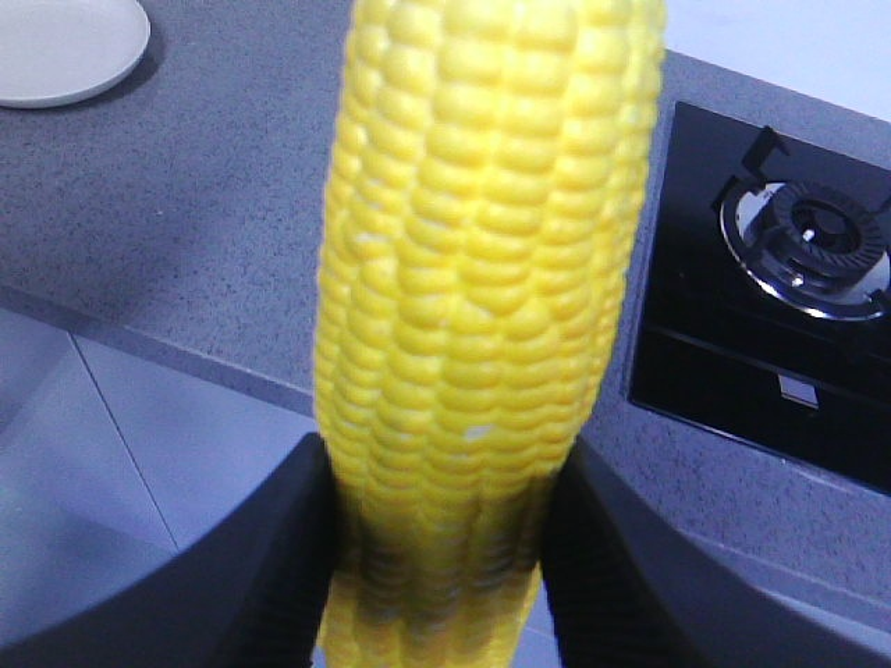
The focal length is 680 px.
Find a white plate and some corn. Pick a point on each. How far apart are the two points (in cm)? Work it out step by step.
White plate: pixel (66, 49), depth: about 59.2 cm
Corn: pixel (483, 195), depth: about 7.9 cm
Offset in the image plane: about 40.0 cm
Depth offset = 59.2 - 7.9 = 51.3 cm
Total distance = sqrt(offset in the image plane^2 + depth offset^2) = sqrt(40.0^2 + 51.3^2) = 65.1 cm
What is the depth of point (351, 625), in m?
0.115
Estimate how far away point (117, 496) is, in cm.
83.3
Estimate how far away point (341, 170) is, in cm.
8.7
